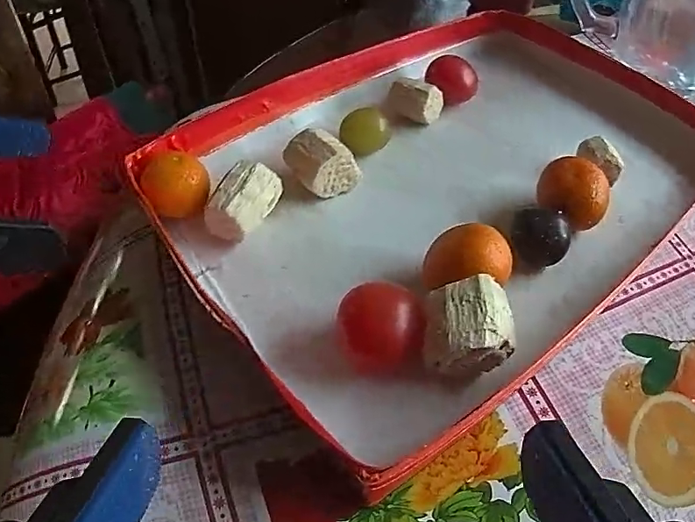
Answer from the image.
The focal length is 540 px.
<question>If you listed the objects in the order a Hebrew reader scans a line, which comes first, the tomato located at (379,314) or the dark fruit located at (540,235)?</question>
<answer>the dark fruit</answer>
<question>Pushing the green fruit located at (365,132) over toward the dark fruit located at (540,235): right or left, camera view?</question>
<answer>right</answer>
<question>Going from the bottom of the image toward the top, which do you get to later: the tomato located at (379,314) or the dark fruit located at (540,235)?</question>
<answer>the dark fruit</answer>
